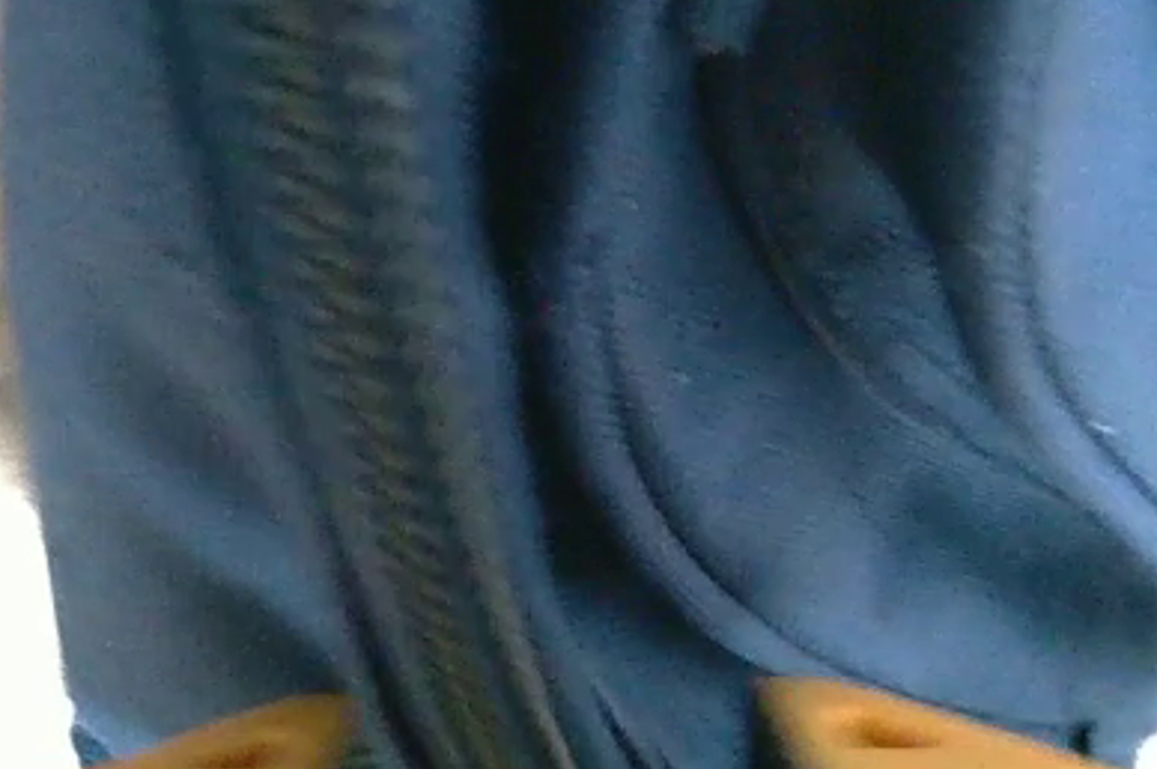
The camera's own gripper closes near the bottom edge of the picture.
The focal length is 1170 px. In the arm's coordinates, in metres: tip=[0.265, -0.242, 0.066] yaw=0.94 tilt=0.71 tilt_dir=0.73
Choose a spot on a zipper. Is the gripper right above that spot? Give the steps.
Zipper: pixel (317, 201)
Spot straight below the gripper: (552, 735)
Offset right in the picture ≈ -0.010 m
Offset up in the picture ≈ 0.047 m
Picture right, in the arm's axes = (cos(yaw), sin(yaw)) = (cos(0.94), sin(0.94)) = (0.590, 0.808)
Picture up, in the arm's axes = (-sin(yaw), cos(yaw)) = (-0.808, 0.590)
Move = offset right × picture right + offset up × picture up = -0.010 × (0.590, 0.808) + 0.047 × (-0.808, 0.590) = (-0.044, 0.020) m
Goal = tip + move = (0.265, -0.242) + (-0.044, 0.020) = (0.221, -0.222) m
Length of the move = √((-0.044)² + 0.020²) = 0.048 m
Lined up (within 0.02 m)? 0.048 ≥ 0.02, so no
